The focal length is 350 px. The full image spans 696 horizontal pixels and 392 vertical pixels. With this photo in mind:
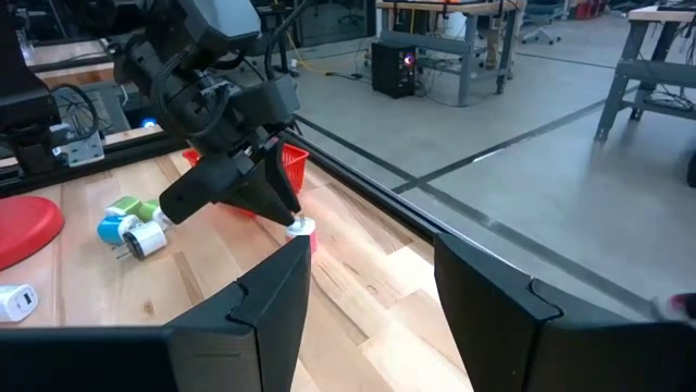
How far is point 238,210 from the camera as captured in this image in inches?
18.59

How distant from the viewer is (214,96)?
0.306 metres

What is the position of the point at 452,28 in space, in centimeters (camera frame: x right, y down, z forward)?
(99.8, -152.9, 327.9)

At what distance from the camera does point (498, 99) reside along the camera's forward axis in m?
3.328

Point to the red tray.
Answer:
(285,163)

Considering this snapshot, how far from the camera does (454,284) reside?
89mm

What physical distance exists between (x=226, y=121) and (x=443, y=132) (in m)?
2.627

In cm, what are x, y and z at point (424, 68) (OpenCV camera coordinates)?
(75.8, -120.1, 339.2)

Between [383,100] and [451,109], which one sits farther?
[383,100]

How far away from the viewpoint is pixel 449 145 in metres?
2.561

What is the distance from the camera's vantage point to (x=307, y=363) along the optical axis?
0.283 meters

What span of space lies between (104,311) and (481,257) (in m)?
0.376

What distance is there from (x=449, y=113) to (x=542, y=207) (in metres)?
1.450

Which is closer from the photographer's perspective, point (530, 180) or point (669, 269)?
point (669, 269)

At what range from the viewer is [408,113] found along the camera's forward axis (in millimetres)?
3140

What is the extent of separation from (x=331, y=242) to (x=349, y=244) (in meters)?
0.022

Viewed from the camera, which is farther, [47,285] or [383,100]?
[383,100]

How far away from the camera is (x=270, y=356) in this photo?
0.222 feet
